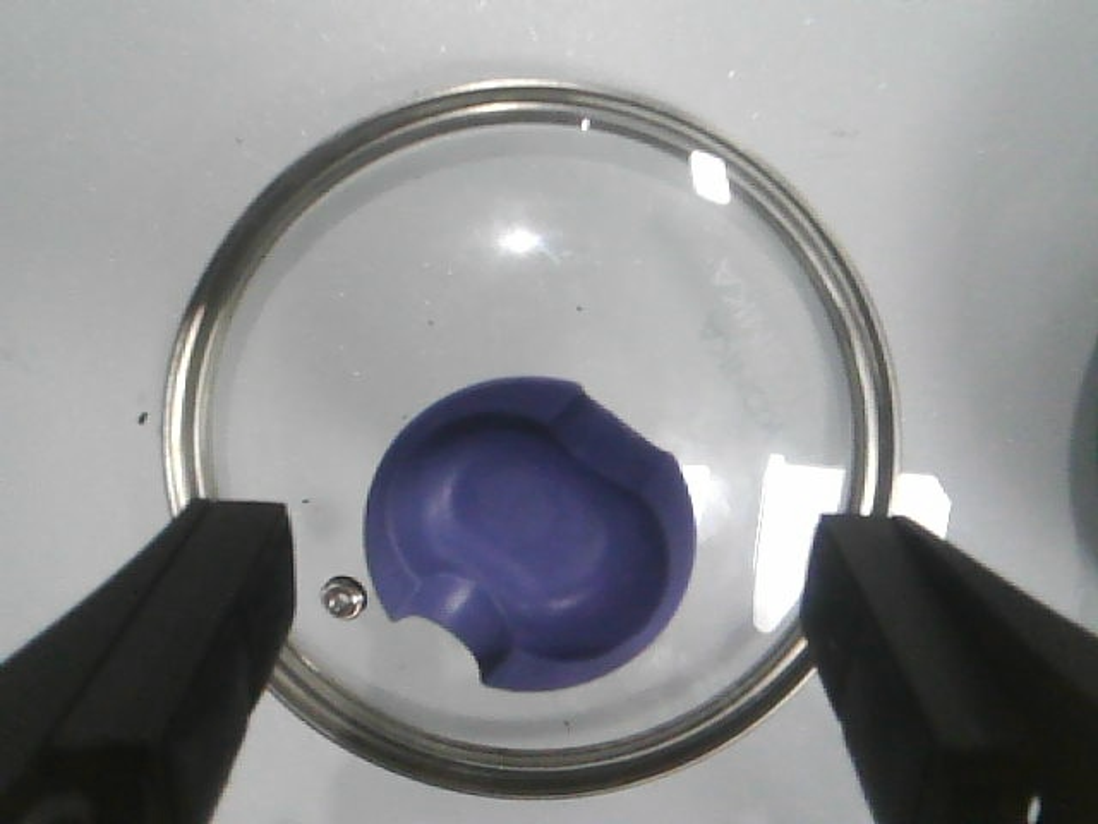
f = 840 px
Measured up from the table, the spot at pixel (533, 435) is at 5.4 centimetres.
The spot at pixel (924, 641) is 13.3 centimetres above the table.
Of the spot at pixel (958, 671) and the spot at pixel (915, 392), the spot at pixel (915, 392) is lower.
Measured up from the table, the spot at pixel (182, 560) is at 12.4 centimetres.
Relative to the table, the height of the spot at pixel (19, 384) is 0.0 centimetres.
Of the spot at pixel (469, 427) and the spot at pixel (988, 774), the spot at pixel (988, 774) is higher.
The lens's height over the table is 20.9 centimetres.
